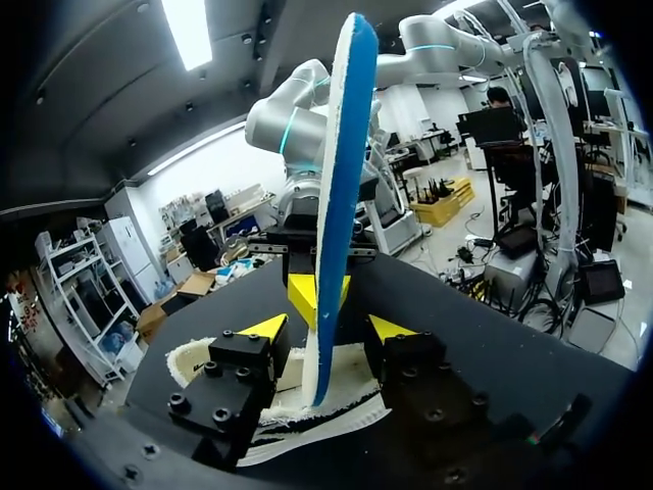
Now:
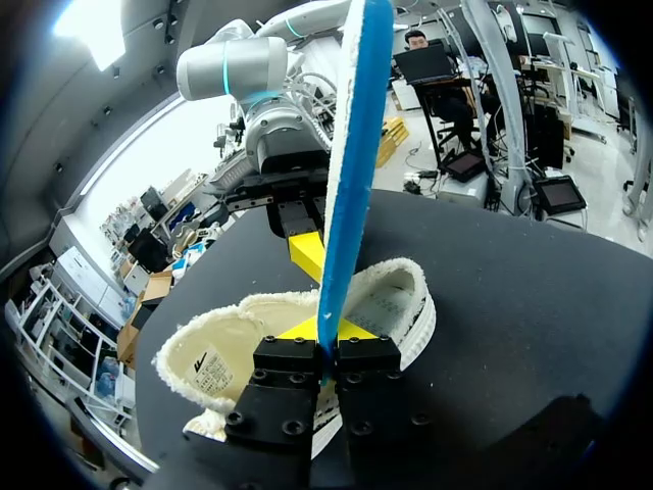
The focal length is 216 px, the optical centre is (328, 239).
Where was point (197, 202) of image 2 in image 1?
[259, 218]
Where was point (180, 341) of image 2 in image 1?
[189, 349]
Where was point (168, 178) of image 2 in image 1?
[237, 187]
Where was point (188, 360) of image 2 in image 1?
[190, 362]
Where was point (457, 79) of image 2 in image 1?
[522, 145]
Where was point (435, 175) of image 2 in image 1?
[490, 244]
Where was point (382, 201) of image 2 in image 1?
[404, 281]
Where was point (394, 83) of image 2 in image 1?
[466, 140]
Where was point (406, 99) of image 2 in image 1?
[477, 159]
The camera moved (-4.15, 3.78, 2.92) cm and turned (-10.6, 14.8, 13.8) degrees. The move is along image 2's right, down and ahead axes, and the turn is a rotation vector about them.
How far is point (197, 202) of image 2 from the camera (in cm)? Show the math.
Match in image 1: (259, 218)
Lens distortion: too large to triangulate
Depth ≈ 379.2 cm
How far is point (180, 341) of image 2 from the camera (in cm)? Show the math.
Match in image 1: (189, 349)
Lens distortion: too large to triangulate
Depth ≈ 8.6 cm
